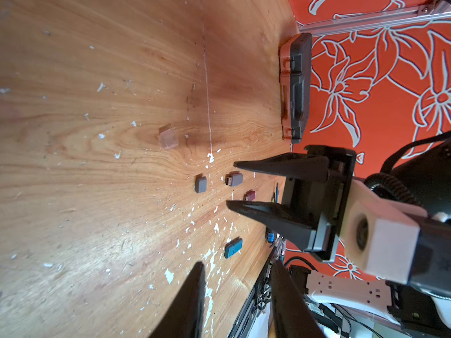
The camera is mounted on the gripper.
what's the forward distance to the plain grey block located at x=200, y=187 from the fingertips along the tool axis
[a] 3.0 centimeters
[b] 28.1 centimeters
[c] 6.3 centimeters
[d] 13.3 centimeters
[d]

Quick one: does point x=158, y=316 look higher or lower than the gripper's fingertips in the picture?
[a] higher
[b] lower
[b]

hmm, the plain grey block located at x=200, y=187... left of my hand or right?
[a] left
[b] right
[a]

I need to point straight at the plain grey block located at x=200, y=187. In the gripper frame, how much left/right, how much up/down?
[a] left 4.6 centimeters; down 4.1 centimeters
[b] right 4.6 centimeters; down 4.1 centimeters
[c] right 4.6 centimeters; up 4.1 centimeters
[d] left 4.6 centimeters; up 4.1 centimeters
[a]

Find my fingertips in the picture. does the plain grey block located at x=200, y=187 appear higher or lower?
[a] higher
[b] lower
[a]

